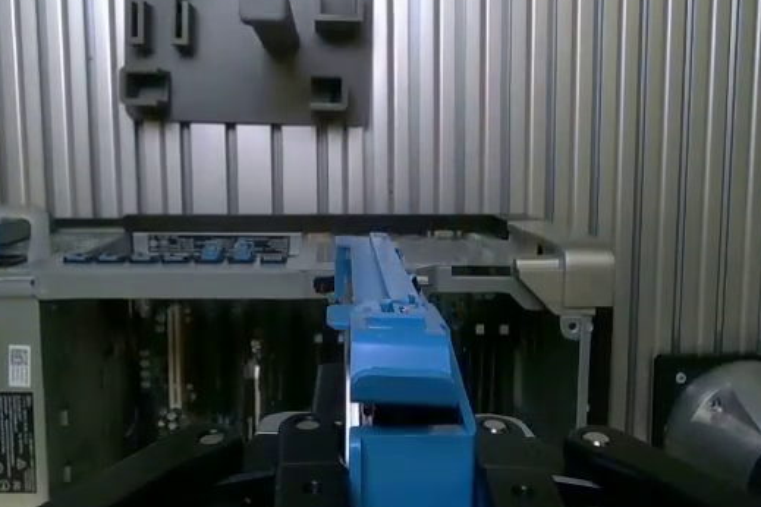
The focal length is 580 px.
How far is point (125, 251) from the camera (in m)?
0.451
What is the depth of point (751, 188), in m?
0.509
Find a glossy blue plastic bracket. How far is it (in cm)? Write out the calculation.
Location: (411, 471)
Endpoints: (351, 395), (460, 379)
Size in the image = √((460 − 351)² + (395 − 379)²) = 110 px
True size ≈ 1.9 cm
Depth = focal length × true size / size in the image = 580 × 1.9 / 110 = 10.0 cm
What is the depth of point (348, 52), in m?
0.486
